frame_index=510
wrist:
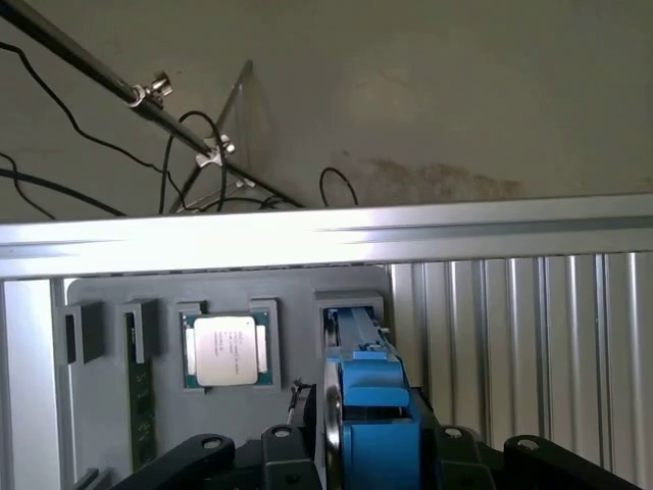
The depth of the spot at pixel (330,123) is 44 inches.
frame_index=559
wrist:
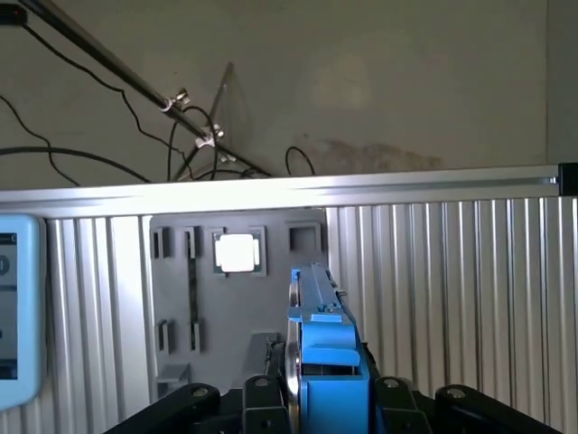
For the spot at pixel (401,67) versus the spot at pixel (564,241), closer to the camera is the spot at pixel (564,241).
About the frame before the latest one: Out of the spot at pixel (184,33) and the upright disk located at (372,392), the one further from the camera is the spot at pixel (184,33).
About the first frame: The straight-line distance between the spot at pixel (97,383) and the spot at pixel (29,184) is 44 inches.
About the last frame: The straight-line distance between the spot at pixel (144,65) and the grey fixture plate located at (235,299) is 46 inches.
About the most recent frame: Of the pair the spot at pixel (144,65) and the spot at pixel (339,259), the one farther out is the spot at pixel (144,65).
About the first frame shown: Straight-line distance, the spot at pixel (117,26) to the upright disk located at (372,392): 53 inches.
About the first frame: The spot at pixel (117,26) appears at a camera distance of 44 inches.
